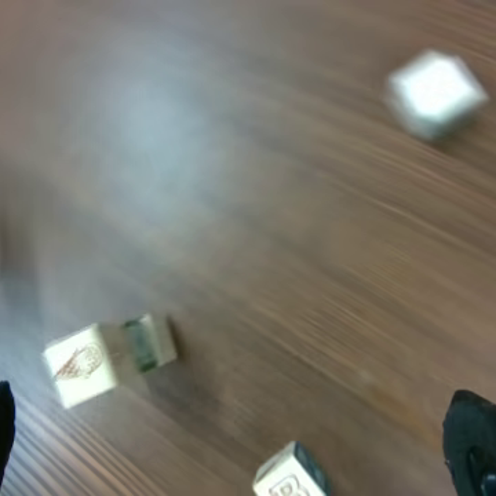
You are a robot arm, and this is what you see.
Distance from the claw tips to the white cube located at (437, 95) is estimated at 22 centimetres.
